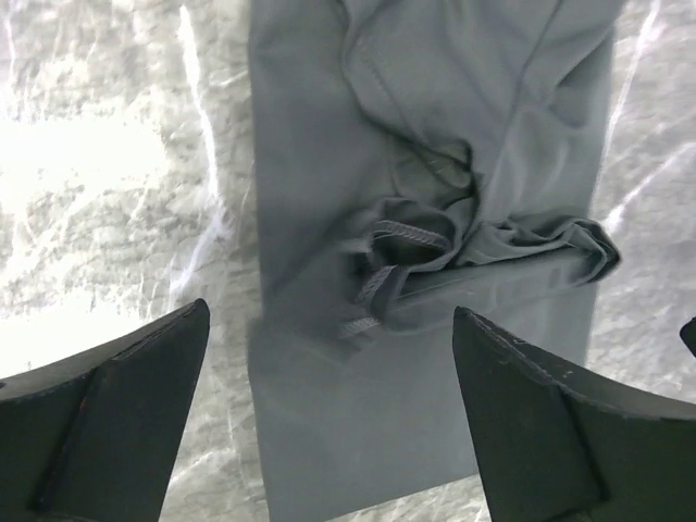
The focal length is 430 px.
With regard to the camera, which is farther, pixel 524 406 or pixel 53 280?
pixel 53 280

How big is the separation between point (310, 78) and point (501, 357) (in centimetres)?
16.3

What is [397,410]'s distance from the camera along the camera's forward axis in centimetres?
27.2

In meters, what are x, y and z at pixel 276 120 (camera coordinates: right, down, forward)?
(-0.034, -0.070, 0.206)

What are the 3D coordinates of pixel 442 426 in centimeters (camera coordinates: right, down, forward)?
(6.5, 11.1, 28.8)

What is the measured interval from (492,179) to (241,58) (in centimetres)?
13.6

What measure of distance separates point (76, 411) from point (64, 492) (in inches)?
0.55

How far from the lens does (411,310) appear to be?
207 millimetres

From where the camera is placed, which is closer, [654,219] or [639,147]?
[639,147]

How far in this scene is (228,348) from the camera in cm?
22.7

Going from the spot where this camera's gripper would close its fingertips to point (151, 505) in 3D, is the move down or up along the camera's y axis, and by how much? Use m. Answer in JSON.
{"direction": "down", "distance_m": 0.044}

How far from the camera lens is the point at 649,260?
0.32 m

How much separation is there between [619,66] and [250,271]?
0.846 feet

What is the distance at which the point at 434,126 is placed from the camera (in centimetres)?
20.6

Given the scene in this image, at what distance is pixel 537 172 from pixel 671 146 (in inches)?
5.27

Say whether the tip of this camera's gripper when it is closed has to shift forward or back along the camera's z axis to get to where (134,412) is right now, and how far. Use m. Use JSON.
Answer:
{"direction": "back", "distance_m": 0.051}

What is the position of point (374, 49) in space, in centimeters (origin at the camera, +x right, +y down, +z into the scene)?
(1.4, -10.5, 20.8)

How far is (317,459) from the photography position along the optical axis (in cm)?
25.9

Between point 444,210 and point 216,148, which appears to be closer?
point 216,148

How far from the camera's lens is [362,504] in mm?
270

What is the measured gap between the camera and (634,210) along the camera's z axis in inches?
11.70

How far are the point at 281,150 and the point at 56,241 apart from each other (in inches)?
4.34

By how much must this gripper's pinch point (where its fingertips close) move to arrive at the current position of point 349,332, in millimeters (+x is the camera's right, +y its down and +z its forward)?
(8, 20, 85)

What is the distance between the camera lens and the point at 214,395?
0.23 meters

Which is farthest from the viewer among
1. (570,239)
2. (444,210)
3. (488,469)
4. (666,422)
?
(570,239)

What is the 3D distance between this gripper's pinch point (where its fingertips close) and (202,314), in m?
0.04

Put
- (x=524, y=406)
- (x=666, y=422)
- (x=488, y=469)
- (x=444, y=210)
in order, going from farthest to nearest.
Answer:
(x=444, y=210)
(x=488, y=469)
(x=524, y=406)
(x=666, y=422)
